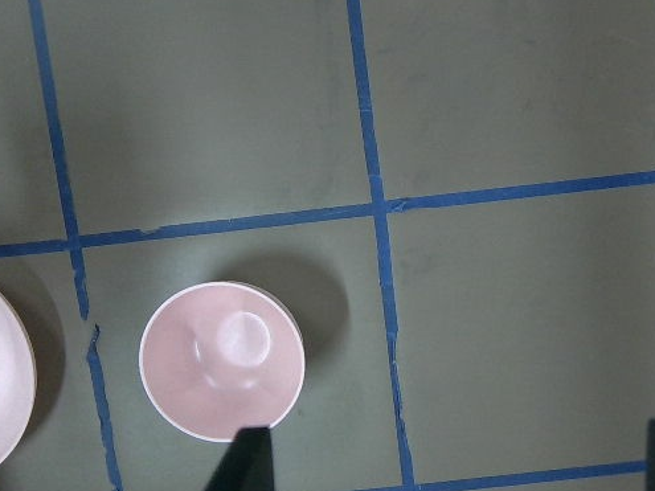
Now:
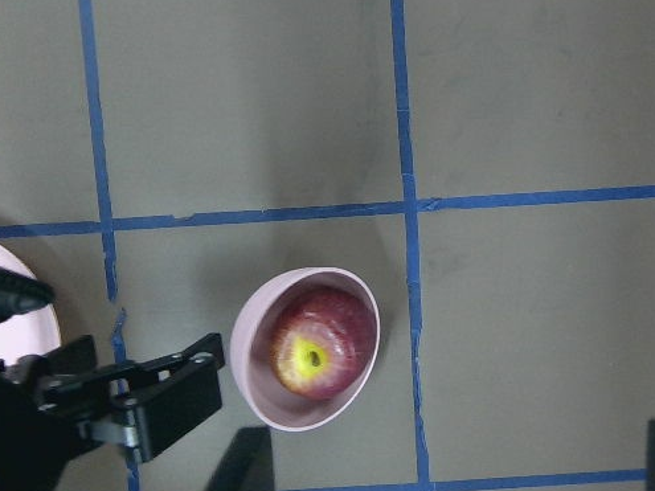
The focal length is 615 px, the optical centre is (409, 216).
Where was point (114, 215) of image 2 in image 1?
[81, 232]
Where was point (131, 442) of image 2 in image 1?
moved
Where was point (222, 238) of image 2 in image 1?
[191, 250]
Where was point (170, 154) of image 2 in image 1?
[132, 167]
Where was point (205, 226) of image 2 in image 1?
[173, 239]
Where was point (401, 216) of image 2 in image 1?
[370, 218]
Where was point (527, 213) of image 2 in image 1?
[498, 209]
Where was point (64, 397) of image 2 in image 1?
moved
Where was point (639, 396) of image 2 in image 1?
[623, 389]
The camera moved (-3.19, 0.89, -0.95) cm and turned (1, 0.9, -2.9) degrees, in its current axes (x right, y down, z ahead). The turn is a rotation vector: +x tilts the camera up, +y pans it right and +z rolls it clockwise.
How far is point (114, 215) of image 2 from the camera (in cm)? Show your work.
Match in image 1: (81, 232)
Lens distortion: small
Corrected for the turn = (81, 232) rotated by (-1, -0.9, 2.9) degrees = (68, 226)
Disparity in x = 68 - 114 = -46 px
Pixels from centre = 68 - 409 = -341 px
Depth = (focal length × move right - pixels from centre × move ahead) / disparity = (615 × (-3.19) - (-341) × (-0.95)) / (-46) = (-1961.85 - 323.95) / (-46) = -2285.8 / (-46) = 49.7 cm
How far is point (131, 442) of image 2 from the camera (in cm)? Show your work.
Match in image 1: it moved, so can't triangulate
Depth ≈ 29.6 cm
